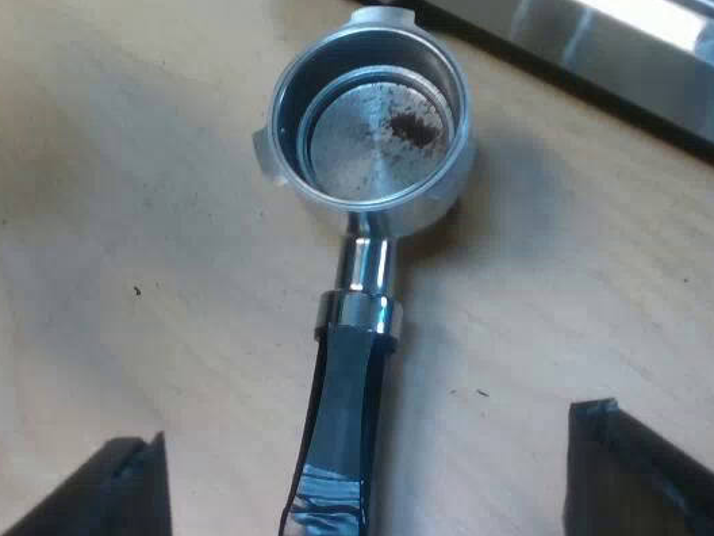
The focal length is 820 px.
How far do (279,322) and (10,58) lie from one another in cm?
17.5

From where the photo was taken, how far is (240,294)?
0.29m

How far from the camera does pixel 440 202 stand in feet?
0.79

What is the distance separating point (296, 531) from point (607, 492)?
144 mm

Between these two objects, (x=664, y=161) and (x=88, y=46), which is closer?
(x=664, y=161)

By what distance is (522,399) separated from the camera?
0.26 meters

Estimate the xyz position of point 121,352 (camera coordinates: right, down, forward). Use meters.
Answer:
(-0.083, 0.030, 0.291)

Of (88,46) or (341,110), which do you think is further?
(88,46)

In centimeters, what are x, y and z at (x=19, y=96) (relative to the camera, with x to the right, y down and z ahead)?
(-13.9, -7.1, 34.5)

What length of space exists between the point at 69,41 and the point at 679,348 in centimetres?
26.9

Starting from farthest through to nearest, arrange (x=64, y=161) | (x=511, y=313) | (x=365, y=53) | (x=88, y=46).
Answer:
(x=88, y=46) → (x=64, y=161) → (x=511, y=313) → (x=365, y=53)

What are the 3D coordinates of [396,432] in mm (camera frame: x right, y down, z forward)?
(13, 53, 265)

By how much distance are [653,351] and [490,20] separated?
0.405ft

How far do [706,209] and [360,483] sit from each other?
0.15m

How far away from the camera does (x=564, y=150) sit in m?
0.30

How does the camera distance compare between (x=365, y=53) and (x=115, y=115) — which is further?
(x=115, y=115)

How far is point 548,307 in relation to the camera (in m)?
0.27

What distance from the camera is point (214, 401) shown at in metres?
0.28

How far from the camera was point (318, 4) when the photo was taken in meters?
0.34

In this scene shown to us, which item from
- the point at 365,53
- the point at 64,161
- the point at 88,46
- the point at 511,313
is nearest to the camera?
the point at 365,53

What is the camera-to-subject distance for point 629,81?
268 mm

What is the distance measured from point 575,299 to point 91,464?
20.4 cm

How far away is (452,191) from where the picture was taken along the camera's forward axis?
0.792 feet
